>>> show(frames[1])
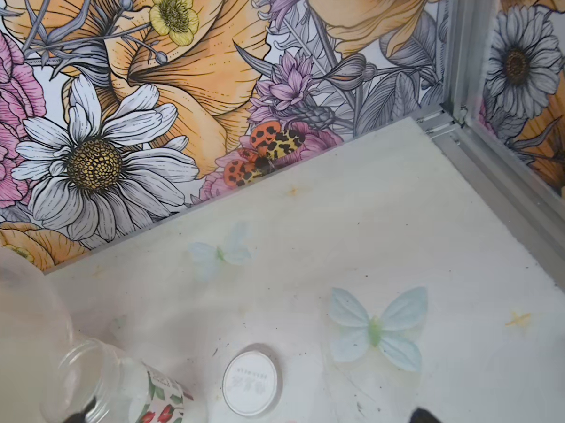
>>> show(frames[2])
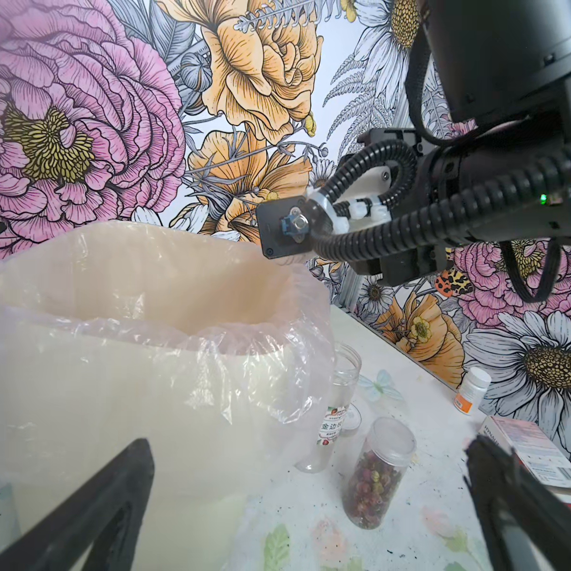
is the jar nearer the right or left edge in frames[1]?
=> left
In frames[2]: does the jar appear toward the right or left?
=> right
